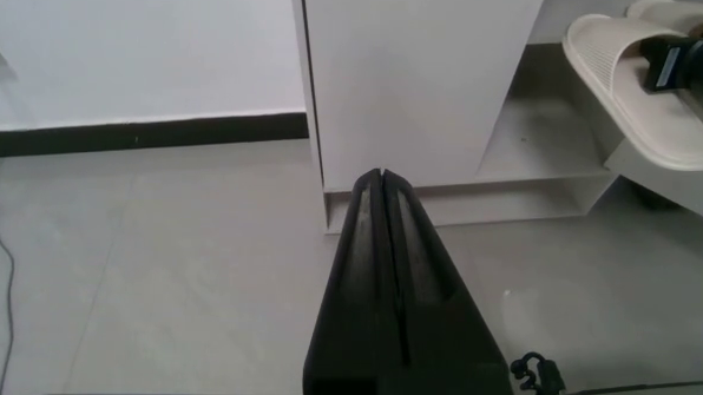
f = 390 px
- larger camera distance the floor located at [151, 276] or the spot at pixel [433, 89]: the floor located at [151, 276]
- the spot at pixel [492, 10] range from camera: 42 centimetres
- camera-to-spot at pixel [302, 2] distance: 40 centimetres
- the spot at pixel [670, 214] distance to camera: 81 centimetres
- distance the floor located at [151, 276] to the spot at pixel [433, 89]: 60 centimetres
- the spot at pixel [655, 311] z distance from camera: 69 centimetres
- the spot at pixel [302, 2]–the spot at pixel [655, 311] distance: 79 centimetres
